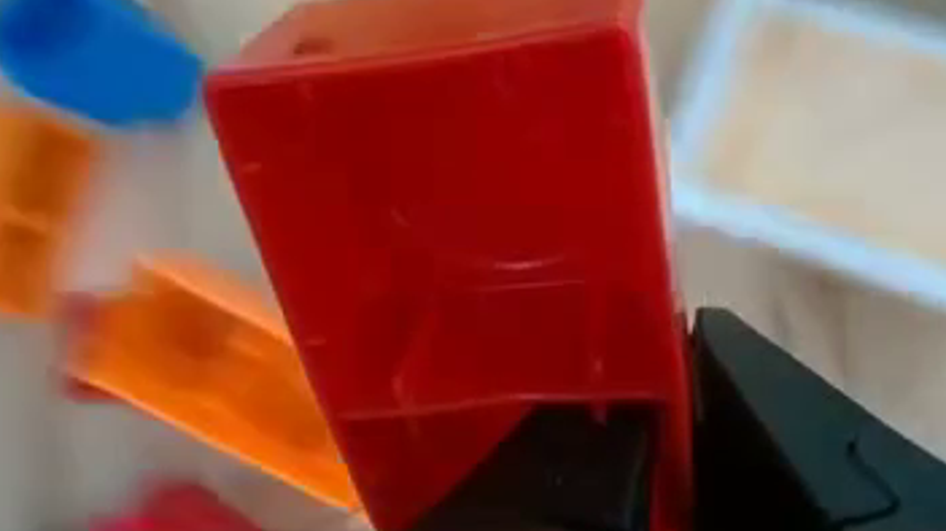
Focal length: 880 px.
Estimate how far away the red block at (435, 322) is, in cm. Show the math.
Physical size ≈ 3.2 cm
Endpoints: (297, 340), (671, 293)
Apparent size = √((671 − 297)² + (340 − 293)²) = 377 px
Distance = focal length × physical size ÷ apparent size = 880 × 3.2 ÷ 377 = 7.5 cm
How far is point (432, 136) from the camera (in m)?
0.067
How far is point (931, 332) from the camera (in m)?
0.222
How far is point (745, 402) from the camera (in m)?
0.079
